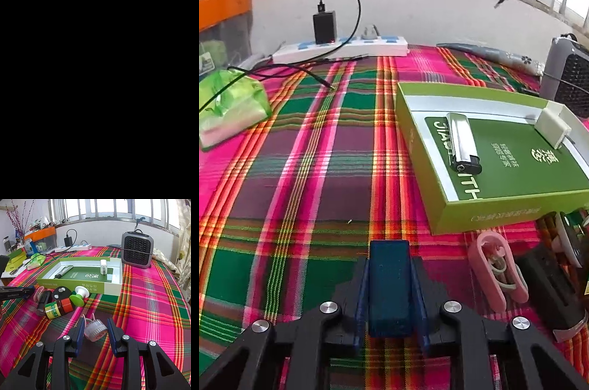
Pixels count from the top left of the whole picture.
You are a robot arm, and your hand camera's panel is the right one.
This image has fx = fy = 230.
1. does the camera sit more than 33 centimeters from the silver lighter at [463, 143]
nope
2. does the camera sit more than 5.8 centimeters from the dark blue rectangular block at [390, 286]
yep
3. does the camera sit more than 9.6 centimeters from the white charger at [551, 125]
yep
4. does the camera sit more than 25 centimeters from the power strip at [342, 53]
yep
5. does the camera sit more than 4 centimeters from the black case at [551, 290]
yep
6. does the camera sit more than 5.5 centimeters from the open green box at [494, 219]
yep
